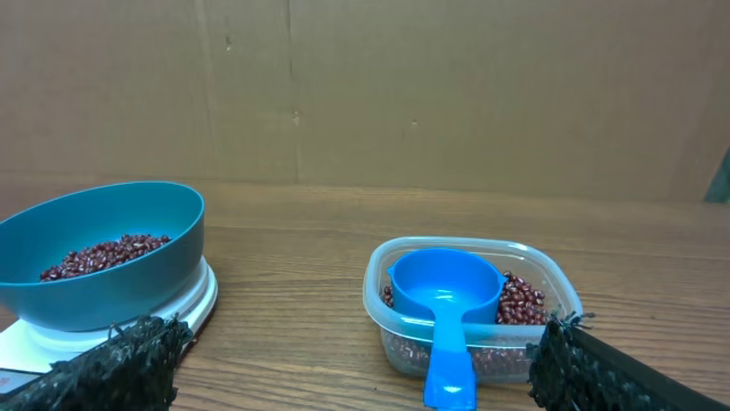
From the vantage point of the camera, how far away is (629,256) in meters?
0.452

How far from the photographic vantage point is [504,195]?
1.998 ft

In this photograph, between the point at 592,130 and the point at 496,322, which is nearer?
the point at 496,322

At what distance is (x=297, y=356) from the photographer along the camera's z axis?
31.6 centimetres

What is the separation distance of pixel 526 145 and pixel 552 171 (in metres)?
0.065

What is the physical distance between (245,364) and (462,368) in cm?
18.9

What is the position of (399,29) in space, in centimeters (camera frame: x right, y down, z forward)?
(5.5, -25.2, 53.5)

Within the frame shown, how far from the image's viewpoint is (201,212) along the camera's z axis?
0.324m

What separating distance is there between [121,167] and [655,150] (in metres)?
0.907

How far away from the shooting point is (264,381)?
0.294 m

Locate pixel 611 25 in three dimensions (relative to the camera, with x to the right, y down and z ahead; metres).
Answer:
(0.343, -0.243, 0.501)

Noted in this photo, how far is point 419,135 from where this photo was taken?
1.955 feet

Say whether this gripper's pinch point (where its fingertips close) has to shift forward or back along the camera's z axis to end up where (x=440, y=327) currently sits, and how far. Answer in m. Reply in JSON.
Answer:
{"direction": "forward", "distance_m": 0.147}

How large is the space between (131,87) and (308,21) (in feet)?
1.065

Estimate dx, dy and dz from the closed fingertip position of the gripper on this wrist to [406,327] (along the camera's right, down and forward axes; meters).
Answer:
(0.031, 0.050, 0.159)

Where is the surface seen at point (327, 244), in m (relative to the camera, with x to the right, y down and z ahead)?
(-0.043, 0.053, 0.475)

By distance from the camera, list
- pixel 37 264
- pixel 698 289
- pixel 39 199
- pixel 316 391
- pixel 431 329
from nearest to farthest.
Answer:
pixel 431 329, pixel 316 391, pixel 37 264, pixel 698 289, pixel 39 199

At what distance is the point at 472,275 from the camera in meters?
0.325

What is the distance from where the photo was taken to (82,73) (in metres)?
0.616

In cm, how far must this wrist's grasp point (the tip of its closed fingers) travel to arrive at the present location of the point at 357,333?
26.0

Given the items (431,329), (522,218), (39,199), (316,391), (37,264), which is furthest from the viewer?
(39,199)

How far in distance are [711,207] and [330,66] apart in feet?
2.081

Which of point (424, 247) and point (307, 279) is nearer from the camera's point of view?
point (424, 247)

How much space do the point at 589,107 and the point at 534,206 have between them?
0.542 ft

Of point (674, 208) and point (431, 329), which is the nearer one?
point (431, 329)

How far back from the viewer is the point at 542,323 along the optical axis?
0.957 feet

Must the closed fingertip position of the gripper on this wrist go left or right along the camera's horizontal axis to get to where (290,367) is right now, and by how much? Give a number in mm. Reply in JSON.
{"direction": "left", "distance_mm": 59}
